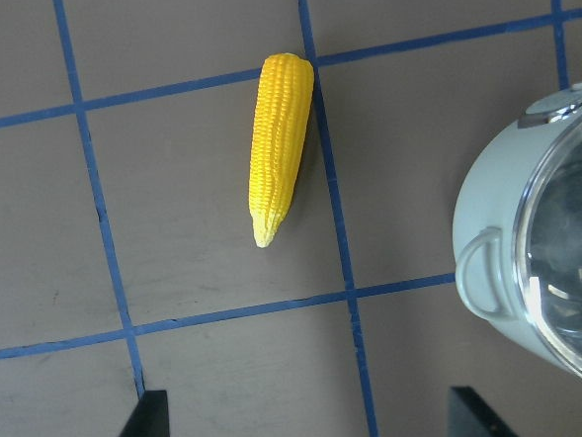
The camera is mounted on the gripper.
Best lateral move for the gripper to clear the lid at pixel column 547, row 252: left.
Which way the lid moves to reach the corn, left or right in the image: left.
Vertical direction in the photo, the lid to the corn: up.
